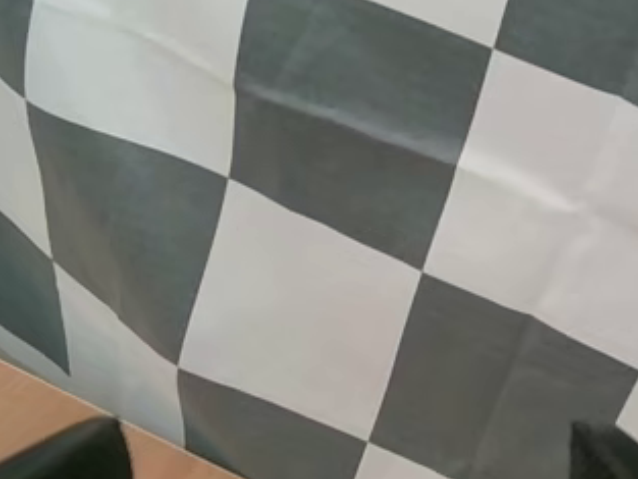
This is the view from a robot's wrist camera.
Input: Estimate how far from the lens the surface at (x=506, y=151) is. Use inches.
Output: About 17.8 inches.
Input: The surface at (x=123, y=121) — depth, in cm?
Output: The depth is 57.9 centimetres.
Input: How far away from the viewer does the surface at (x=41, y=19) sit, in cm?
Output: The depth is 58.1 centimetres.
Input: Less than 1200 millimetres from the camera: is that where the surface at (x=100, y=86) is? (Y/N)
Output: Y
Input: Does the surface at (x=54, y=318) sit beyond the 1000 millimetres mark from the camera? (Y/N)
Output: N
